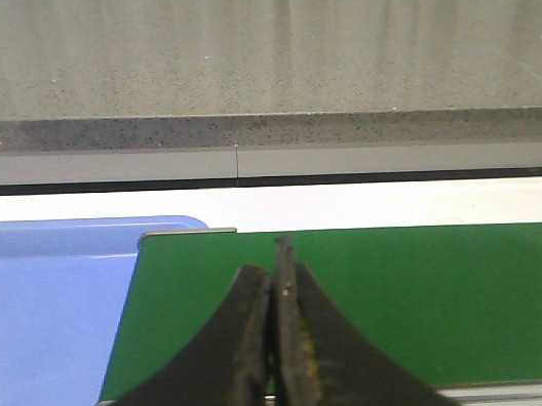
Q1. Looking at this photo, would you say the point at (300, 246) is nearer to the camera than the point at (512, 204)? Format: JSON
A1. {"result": true}

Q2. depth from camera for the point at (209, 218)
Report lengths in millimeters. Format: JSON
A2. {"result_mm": 545}

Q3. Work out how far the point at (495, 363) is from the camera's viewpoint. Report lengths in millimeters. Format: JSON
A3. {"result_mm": 307}

